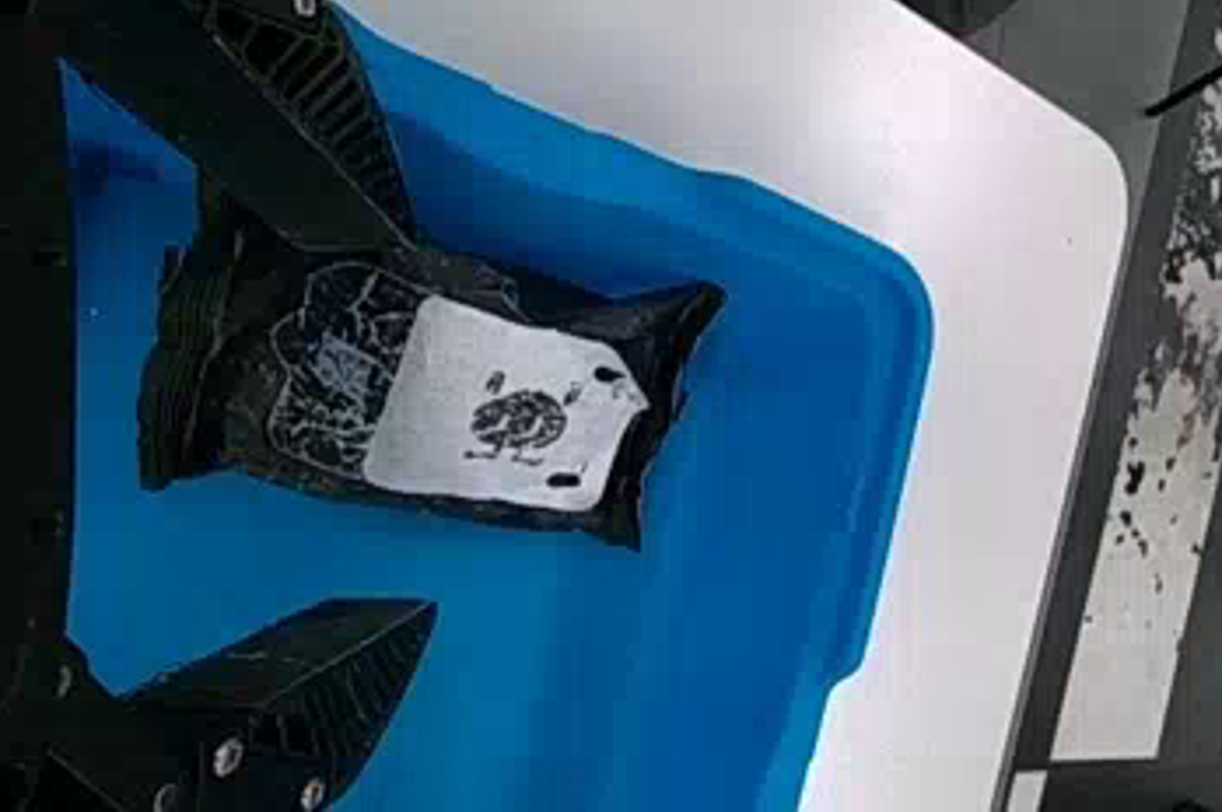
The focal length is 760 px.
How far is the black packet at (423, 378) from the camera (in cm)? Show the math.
Real size ≈ 6.6 cm
Edges: (398, 504), (450, 253)
Size in the image = √((450 - 398)² + (504 - 253)²) = 256 px
Depth = focal length · real size / size in the image = 760 · 6.6 / 256 = 19.6 cm
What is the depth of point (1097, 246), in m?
0.362
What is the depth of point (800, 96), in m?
0.274
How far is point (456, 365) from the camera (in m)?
0.183
